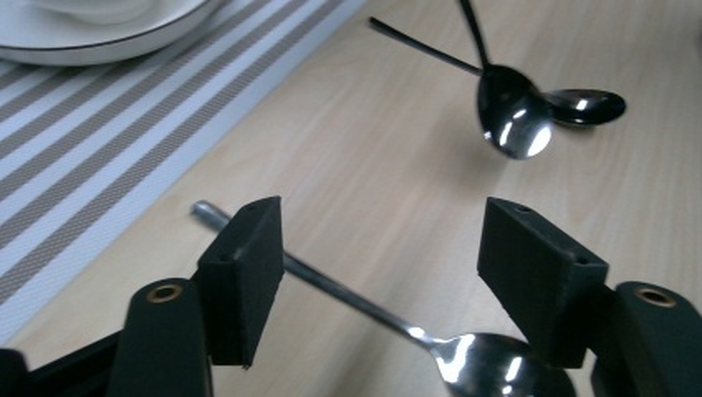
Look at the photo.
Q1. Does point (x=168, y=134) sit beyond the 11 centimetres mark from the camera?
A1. yes

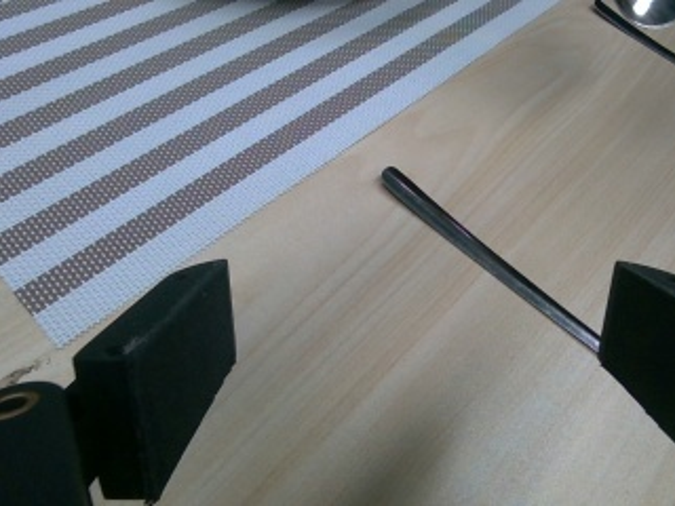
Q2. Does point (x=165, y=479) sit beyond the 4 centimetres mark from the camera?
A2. yes

